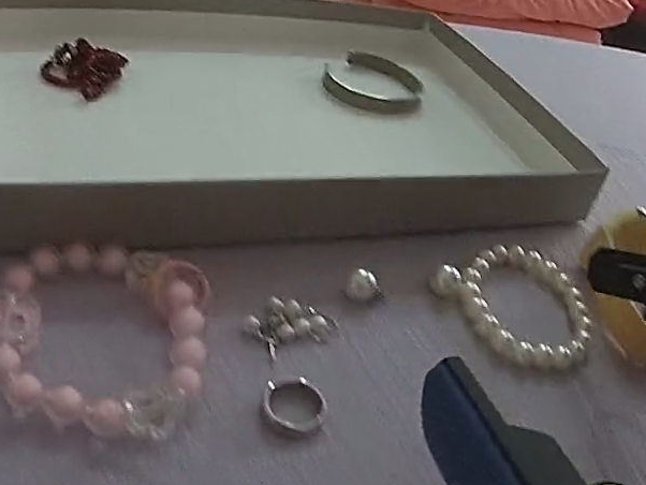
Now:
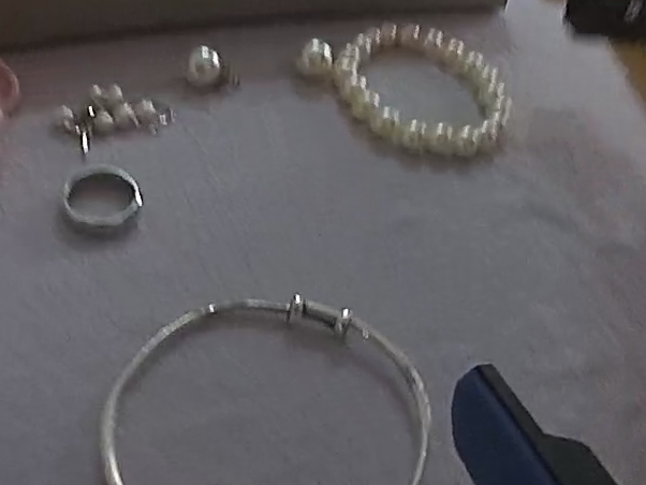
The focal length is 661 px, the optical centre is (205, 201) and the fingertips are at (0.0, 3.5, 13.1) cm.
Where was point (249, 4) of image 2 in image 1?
[388, 221]
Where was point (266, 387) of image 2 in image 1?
out of view
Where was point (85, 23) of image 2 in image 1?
[259, 232]
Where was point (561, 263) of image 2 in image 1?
[634, 470]
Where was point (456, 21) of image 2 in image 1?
[548, 236]
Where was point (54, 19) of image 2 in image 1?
[235, 228]
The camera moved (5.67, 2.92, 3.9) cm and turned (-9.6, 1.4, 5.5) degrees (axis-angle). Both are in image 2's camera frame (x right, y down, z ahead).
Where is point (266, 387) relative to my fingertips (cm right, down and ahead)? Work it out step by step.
Same point in image 1: out of view, so can't triangulate
Estimated depth ≈ 14.6 cm
Right of the camera = (x − centre x) × depth ÷ focal length = (266 − 205) × 14.6 ÷ 661 = 1.3 cm
Down from the camera = (y − centre y) × depth ÷ focal length = (387 − 201) × 14.6 ÷ 661 = 4.1 cm
Offset = (right, down, depth) − fingertips = (1.3, 4.1, 14.6) − (0.0, 3.5, 13.1) = (1.3, 0.6, 1.5) cm
Between the fingers? maybe
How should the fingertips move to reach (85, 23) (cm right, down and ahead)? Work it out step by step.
Same point in image 1: (259, 232)
Lens distortion: small
Without the rotation = (259, 232) rotated by (9.6, -1.4, -5.5) degrees = (240, 116)
Shift in x = 240 − 85 = 155 px
Pixels from centre = 240 − 205 = 35 px
Depth = (focal length × move right − pixels from centre × move ahead) ÷ shift = (661 × 5.67 − 35 × 3.9) ÷ 155 = (3747.87 − 136.5) ÷ 155 = 3611.37 ÷ 155 = 23.3 cm
Right of the camera ≈ -4.4 cm
Down from the camera ≈ -6.5 cm
Offset = (right, down, depth) − fingertips = (-4.4, -6.5, 23.3) − (0.0, 3.5, 13.1) = (-4.4, -10.0, 10.2) cm
Between the fingers? no
